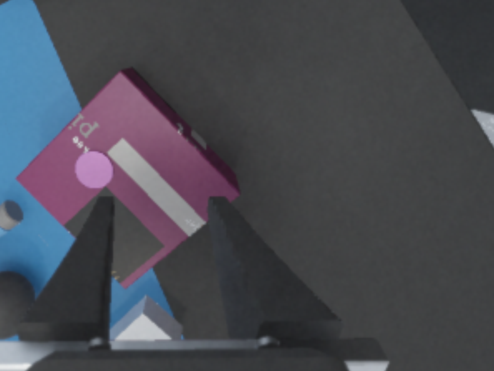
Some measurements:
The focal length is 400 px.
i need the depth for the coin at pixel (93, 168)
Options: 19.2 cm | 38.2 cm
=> 19.2 cm
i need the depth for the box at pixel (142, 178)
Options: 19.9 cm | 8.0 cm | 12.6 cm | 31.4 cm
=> 19.9 cm
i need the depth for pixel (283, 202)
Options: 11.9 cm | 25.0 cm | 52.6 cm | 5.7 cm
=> 25.0 cm
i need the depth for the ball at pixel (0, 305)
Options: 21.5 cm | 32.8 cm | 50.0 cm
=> 21.5 cm
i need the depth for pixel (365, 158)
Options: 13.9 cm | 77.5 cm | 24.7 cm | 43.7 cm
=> 24.7 cm
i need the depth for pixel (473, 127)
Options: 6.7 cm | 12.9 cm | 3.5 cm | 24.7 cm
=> 24.7 cm
